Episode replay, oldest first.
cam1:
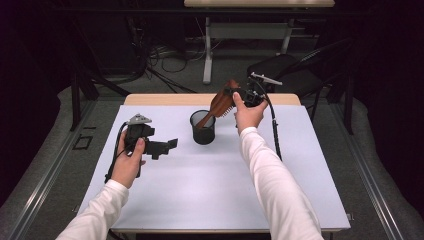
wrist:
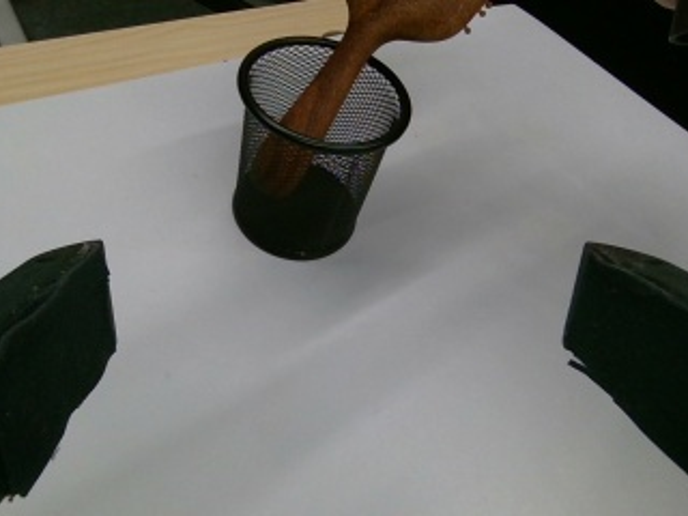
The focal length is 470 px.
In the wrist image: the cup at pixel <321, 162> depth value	22.5 cm.
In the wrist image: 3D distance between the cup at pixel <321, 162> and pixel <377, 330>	10.8 cm.
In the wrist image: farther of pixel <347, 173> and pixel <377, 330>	Pixel <377, 330>.
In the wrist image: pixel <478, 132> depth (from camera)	41.3 cm.
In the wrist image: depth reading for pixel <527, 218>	36.7 cm.
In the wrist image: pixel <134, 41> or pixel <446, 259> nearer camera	Pixel <446, 259>.
